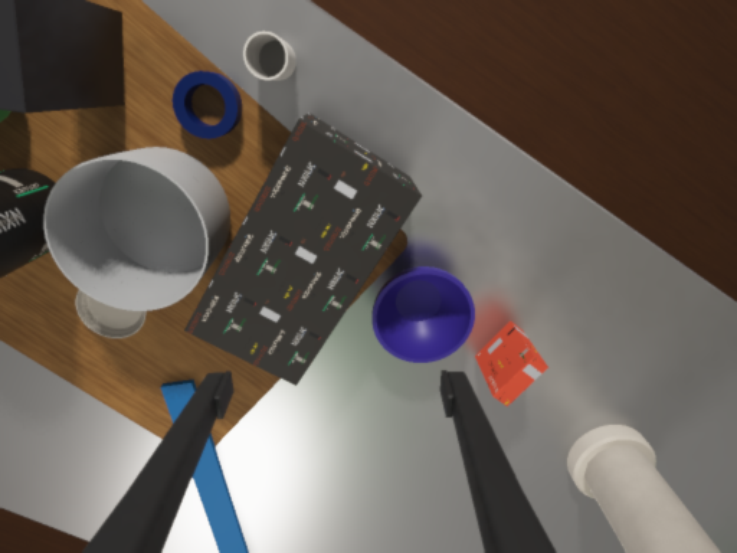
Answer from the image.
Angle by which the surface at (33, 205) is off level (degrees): 90
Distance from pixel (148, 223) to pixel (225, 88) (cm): 14
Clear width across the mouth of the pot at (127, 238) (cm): 11
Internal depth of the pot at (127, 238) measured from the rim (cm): 8
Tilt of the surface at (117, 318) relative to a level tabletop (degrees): 0
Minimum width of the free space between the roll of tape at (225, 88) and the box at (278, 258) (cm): 5
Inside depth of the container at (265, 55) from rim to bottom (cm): 5
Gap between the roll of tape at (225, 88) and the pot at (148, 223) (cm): 2
